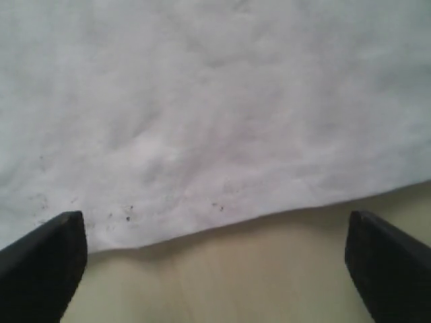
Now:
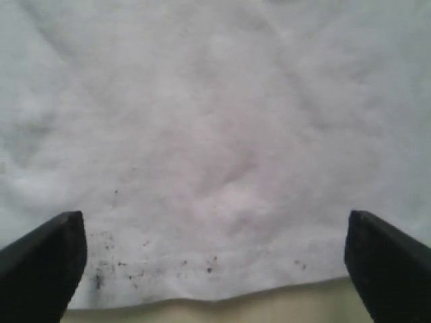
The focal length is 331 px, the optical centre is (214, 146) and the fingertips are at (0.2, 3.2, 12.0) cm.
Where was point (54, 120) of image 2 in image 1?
out of view
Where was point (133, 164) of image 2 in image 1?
[51, 130]
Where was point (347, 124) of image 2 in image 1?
[240, 57]
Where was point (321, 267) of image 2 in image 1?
[238, 207]
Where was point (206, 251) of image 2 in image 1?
[124, 201]
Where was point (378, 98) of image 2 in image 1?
[267, 23]
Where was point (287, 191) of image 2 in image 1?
[193, 134]
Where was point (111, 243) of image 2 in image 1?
[46, 204]
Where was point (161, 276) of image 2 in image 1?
[92, 229]
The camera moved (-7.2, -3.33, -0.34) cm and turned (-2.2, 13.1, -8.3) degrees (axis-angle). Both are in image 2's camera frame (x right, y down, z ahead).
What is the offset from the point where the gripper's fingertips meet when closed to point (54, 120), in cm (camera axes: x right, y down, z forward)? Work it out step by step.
In image 1: out of view, so can't triangulate
Estimated depth ≈ 13.1 cm
Right of the camera = (x − centre x) × depth ÷ focal length = (54 − 214) × 13.1 ÷ 331 = -6.3 cm
Down from the camera = (y − centre y) × depth ÷ focal length = (120 − 146) × 13.1 ÷ 331 = -1.0 cm
Offset = (right, down, depth) − fingertips = (-6.3, -1.0, 13.1) − (0.2, 3.2, 12.0) = (-6.5, -4.2, 1.1) cm
If I closed now, would that point be between the fingertips? no
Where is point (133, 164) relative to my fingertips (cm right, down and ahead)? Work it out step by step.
In image 1: (51, 130)
Lens distortion: small
Corrected for the turn = (51, 130) rotated by (2.2, -13.1, 8.3) degrees = (-52, 80)
Parallax in x = -52 − 133 = -185 px
Pixels from centre = -52 − 214 = -266 px
Depth = (focal length × move right − pixels from centre × move ahead) ÷ parallax = (331 × (-7.2) − (-266) × (-0.34)) ÷ (-185) = (-2383.2 − 90.44) ÷ (-185) = -2473.64 ÷ (-185) = 13.4 cm
Right of the camera = (x − centre x) × depth ÷ focal length = (133 − 214) × 13.4 ÷ 331 = -3.3 cm
Down from the camera = (y − centre y) × depth ÷ focal length = (164 − 146) × 13.4 ÷ 331 = 0.7 cm
Offset = (right, down, depth) − fingertips = (-3.3, 0.7, 13.4) − (0.2, 3.2, 12.0) = (-3.5, -2.5, 1.4) cm
If I closed now, would that point be between the fingertips? no
